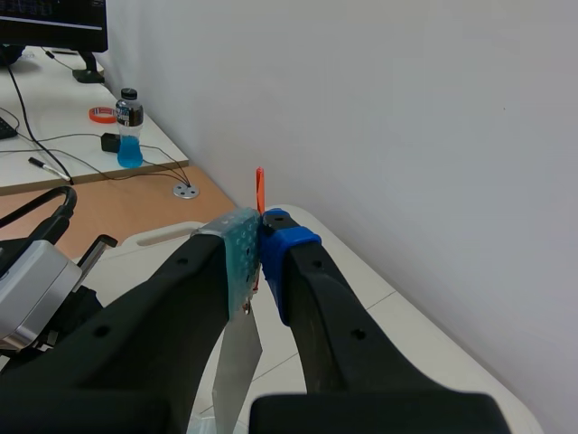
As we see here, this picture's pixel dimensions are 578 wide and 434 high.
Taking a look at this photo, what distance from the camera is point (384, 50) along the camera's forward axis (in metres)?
0.59

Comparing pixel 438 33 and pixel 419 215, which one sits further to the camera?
pixel 419 215

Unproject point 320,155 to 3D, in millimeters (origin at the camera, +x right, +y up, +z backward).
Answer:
(55, 127, -752)

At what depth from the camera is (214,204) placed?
1016 millimetres

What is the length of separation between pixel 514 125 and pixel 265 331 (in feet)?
1.46

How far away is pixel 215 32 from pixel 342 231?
606 millimetres

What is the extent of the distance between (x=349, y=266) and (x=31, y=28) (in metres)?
1.25

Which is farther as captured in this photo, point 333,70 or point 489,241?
point 333,70

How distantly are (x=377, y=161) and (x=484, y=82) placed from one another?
8.56 inches

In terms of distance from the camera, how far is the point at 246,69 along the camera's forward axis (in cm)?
85.2

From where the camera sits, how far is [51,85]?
130.1cm

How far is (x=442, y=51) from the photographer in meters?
0.52

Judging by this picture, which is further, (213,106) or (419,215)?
(213,106)

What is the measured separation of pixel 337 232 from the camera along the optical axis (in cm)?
77.5

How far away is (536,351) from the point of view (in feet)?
1.75

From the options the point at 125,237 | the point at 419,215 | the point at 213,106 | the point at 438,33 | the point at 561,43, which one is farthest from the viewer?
the point at 213,106

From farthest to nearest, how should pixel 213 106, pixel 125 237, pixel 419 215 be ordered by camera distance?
pixel 213 106 → pixel 125 237 → pixel 419 215

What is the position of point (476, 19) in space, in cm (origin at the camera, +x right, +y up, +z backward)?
(25.0, 26.9, -47.9)

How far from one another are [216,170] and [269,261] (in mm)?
994

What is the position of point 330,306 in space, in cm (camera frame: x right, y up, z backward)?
(0.8, -1.9, -7.5)

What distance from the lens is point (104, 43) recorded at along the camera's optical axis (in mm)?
1236

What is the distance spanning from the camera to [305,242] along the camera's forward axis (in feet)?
0.34

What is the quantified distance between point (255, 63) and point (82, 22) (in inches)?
30.01
